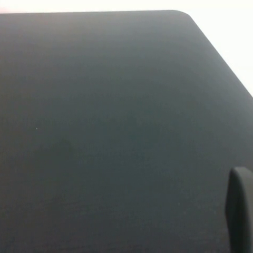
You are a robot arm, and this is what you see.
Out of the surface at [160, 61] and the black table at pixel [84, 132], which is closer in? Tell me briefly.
The black table at pixel [84, 132], by the look of it.
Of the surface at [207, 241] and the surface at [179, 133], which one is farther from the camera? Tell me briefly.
The more distant is the surface at [179, 133].
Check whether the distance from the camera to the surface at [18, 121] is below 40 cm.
Yes
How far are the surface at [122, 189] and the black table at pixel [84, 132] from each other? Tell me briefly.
Just about 7.3 cm.
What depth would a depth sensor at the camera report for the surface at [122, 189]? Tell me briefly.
Roughly 24.5 cm.
